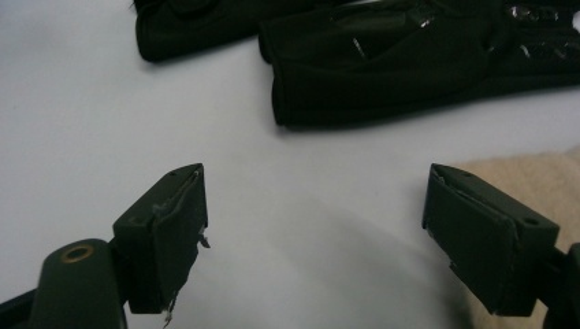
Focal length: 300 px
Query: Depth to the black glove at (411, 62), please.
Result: 15.5 cm
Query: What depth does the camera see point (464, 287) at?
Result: 11.9 cm
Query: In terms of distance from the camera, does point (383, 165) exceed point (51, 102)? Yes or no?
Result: No
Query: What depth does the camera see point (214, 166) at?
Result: 15.2 cm
